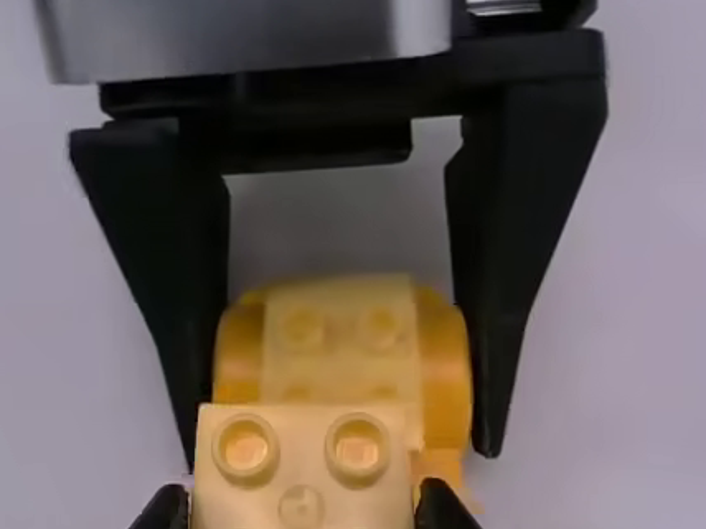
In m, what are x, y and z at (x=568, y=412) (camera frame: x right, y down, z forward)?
(0.056, 0.039, 0.174)

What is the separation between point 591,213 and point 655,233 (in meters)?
0.020

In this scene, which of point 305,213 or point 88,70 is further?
point 305,213

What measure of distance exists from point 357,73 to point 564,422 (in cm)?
10.9

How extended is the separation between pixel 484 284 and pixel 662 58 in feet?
0.549

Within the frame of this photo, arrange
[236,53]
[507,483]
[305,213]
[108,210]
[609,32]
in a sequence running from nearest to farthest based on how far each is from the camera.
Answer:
[236,53], [108,210], [507,483], [305,213], [609,32]

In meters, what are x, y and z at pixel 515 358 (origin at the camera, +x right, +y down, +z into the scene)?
(0.034, 0.020, 0.141)

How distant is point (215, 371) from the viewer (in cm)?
13.4

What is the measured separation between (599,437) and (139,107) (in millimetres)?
138

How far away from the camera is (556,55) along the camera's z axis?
0.395ft

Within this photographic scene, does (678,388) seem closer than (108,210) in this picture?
No

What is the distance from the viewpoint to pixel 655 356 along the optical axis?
185 mm

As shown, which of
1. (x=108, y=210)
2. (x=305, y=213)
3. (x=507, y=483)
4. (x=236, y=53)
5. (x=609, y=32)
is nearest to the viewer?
(x=236, y=53)

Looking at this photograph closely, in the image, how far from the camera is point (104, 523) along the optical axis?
0.490 ft

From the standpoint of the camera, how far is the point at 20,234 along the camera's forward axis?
18.9 cm

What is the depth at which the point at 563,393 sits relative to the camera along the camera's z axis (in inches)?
6.97

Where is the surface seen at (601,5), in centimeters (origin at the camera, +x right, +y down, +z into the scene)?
(9.8, -10.2, 26.6)

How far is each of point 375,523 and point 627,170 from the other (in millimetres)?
170

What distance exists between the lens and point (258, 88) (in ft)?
0.390

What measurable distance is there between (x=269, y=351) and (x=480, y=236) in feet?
0.159

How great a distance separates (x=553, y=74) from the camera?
0.394 ft

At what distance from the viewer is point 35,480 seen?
0.153m

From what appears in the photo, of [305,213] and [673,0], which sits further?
[673,0]
